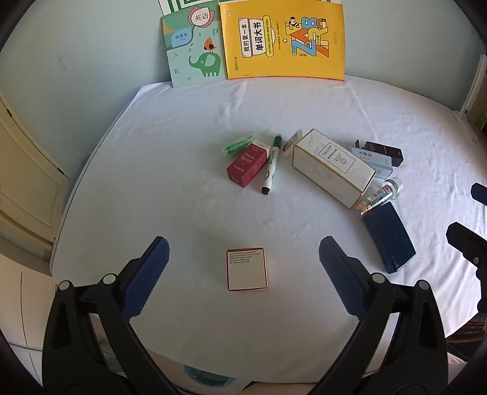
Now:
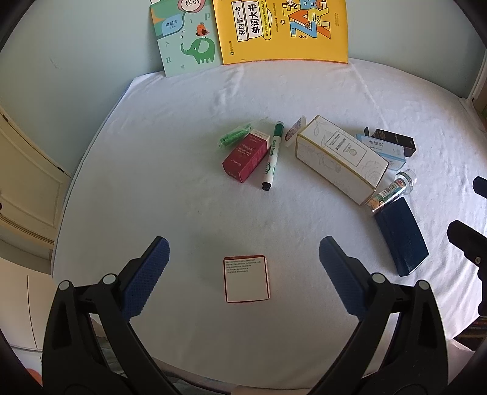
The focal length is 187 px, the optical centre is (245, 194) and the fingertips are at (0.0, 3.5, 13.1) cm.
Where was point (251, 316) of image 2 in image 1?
[251, 306]
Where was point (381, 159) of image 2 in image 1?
[369, 167]
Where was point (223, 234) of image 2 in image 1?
[226, 231]
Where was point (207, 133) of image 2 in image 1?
[212, 142]
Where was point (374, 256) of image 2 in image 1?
[363, 254]
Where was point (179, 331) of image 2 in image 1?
[180, 323]
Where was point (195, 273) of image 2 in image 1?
[198, 265]
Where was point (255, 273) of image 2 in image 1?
[255, 264]
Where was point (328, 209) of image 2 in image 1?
[321, 211]
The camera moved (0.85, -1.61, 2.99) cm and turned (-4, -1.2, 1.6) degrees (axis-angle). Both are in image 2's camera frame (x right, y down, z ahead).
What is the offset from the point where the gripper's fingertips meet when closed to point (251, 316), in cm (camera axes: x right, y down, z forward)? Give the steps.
Same point in image 1: (251, 306)
Lens distortion: too large to triangulate
Depth ≈ 20.9 cm
Right of the camera ≈ 0.8 cm
Down from the camera ≈ 16.3 cm
Offset = (right, down, depth) − fingertips = (0.8, 16.3, 20.9) − (0.0, 3.5, 13.1) = (0.8, 12.8, 7.8) cm
Between the fingers? no
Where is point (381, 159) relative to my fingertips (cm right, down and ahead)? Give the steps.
Same point in image 1: (369, 167)
Lens distortion: too large to triangulate
Depth ≈ 19.9 cm
Right of the camera ≈ 18.3 cm
Down from the camera ≈ -4.8 cm
Offset = (right, down, depth) − fingertips = (18.3, -4.8, 19.9) − (0.0, 3.5, 13.1) = (18.3, -8.3, 6.8) cm
Between the fingers? no
